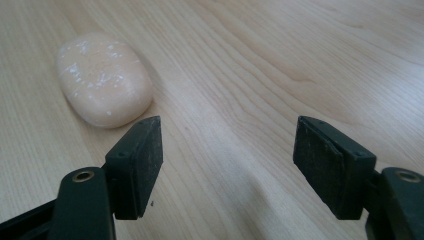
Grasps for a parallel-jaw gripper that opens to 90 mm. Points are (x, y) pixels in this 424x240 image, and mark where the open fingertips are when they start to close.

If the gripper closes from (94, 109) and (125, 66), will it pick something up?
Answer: No

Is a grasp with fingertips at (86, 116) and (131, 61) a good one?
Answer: No

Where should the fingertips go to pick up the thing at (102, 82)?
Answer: [[57, 109], [153, 61]]

